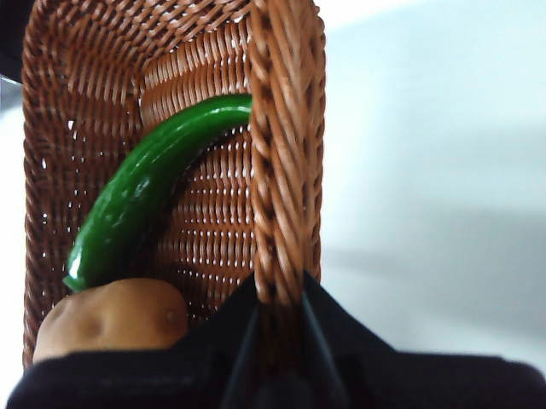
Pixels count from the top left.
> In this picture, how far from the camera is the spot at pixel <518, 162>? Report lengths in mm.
233 millimeters
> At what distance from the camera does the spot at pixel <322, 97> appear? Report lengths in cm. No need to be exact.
14 centimeters
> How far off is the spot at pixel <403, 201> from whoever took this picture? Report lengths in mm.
265 millimeters
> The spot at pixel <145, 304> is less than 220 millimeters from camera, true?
Yes
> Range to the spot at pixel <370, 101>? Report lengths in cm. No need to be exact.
30 centimeters
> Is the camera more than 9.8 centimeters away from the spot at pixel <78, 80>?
Yes
